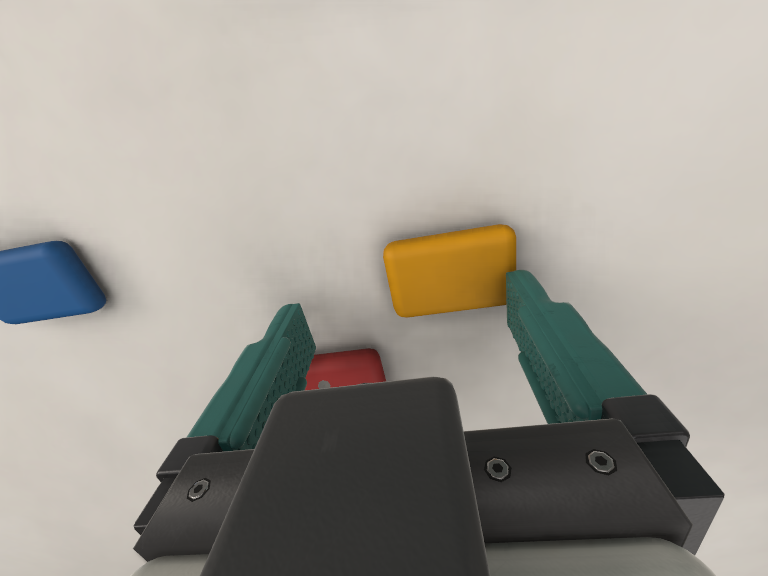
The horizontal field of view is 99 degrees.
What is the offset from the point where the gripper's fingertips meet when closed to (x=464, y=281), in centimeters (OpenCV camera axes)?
(2.8, -1.5, -0.7)

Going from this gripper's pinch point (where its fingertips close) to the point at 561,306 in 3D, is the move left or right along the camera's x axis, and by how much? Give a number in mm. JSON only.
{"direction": "right", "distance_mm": 52}

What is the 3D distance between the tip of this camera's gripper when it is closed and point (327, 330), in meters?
0.052

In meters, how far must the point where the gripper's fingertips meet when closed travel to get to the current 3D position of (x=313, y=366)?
0.064

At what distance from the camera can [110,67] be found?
0.424 feet

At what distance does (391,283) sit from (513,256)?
0.056 meters

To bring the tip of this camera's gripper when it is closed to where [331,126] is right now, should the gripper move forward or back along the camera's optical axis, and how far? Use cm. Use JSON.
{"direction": "back", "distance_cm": 2.2}

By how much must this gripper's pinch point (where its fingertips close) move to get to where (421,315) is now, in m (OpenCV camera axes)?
(0.009, 0.002, 0.006)

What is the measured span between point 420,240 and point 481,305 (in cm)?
4.3

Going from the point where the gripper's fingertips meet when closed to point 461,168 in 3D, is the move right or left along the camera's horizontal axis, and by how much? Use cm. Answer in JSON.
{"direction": "right", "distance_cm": 2.4}

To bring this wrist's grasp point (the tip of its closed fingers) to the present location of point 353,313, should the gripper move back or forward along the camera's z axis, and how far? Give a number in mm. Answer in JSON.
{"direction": "forward", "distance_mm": 22}

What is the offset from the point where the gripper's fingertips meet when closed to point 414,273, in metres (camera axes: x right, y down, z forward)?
(0.005, -0.018, -0.007)

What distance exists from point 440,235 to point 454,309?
3.7 cm

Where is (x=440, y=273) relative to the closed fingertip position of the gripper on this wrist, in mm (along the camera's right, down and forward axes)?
(16, -18, -8)

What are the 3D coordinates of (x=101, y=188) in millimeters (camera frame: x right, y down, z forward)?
(-131, -46, 153)

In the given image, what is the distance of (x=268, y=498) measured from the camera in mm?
41

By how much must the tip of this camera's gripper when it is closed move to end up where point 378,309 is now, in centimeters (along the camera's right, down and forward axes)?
(-1.2, 0.0, 2.0)

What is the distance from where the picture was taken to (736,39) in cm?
11.5

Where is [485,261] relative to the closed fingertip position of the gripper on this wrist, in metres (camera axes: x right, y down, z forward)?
(0.036, -0.024, -0.012)

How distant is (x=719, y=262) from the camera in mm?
155
